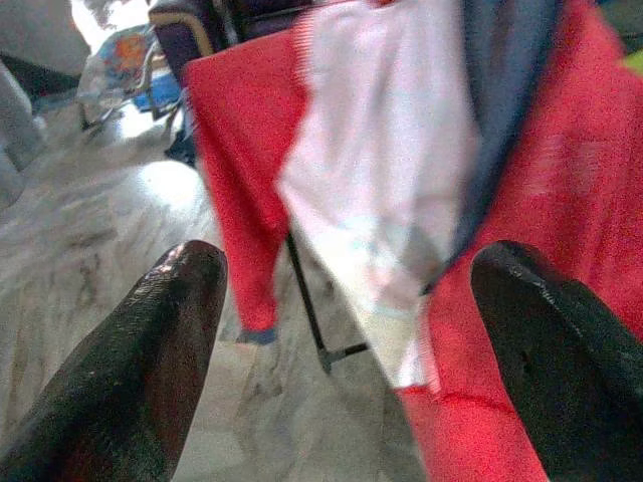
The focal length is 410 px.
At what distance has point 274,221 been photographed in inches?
13.11

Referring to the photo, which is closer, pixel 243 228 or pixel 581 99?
pixel 581 99

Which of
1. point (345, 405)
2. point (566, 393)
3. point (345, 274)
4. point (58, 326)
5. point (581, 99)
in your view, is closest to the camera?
point (566, 393)

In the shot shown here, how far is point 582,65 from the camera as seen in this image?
15.4 centimetres

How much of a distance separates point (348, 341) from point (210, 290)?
2.839 feet

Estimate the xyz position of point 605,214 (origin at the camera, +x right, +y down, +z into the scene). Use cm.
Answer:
(11.9, -1.1, 17.2)

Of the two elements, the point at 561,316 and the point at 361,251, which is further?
the point at 361,251

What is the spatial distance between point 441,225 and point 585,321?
174 mm

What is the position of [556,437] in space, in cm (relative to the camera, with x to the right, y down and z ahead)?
(4.0, 3.4, 7.0)

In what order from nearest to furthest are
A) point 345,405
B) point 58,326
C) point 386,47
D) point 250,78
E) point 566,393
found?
point 566,393 → point 386,47 → point 250,78 → point 345,405 → point 58,326

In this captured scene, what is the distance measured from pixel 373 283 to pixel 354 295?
1.16 inches

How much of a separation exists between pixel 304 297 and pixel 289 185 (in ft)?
1.960

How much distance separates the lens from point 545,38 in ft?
0.517

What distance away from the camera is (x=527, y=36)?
160mm

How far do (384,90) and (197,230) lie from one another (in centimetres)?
113.9

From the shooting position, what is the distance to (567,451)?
67mm

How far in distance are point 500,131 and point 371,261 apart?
0.435 feet

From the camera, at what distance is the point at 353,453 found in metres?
0.765

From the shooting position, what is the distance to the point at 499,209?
0.199 metres

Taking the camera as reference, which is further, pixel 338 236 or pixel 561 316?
pixel 338 236

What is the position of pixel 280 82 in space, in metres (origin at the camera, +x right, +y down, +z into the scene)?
(-0.026, -0.092, 0.238)

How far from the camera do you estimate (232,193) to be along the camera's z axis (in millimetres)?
328

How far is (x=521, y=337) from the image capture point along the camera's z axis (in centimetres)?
8.0
